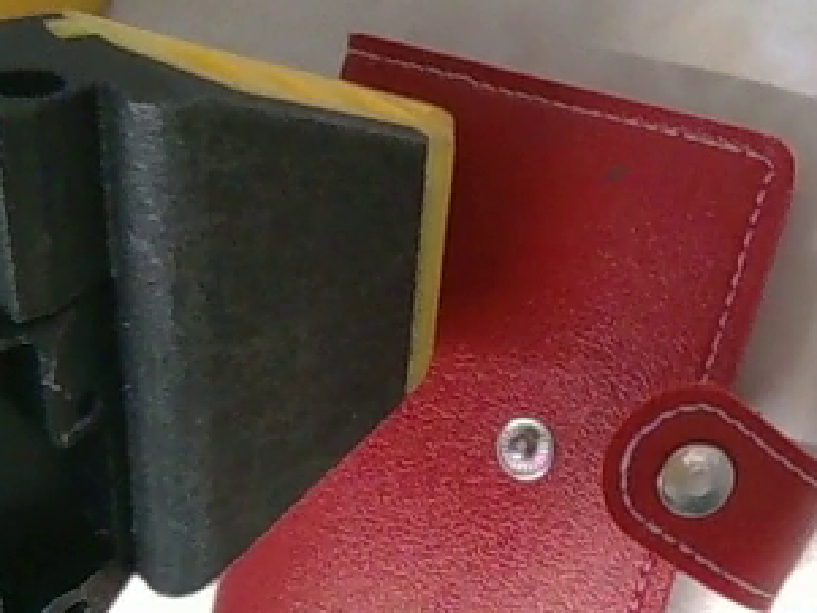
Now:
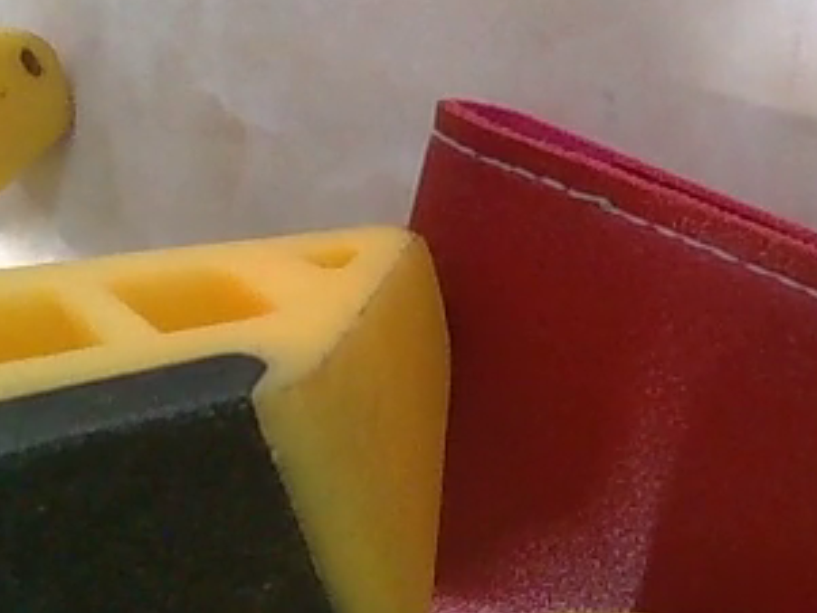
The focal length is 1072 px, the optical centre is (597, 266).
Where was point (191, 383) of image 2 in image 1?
moved
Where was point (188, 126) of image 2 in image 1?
hidden
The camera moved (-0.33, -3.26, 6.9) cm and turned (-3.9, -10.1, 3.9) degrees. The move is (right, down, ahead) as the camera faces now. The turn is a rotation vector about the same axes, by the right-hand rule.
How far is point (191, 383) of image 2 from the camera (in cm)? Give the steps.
Same point in image 1: it moved, so can't triangulate
Depth by eye ≈ 6.3 cm
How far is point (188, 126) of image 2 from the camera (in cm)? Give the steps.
Same point in image 1: hidden, so can't triangulate
Depth by eye ≈ 14.8 cm
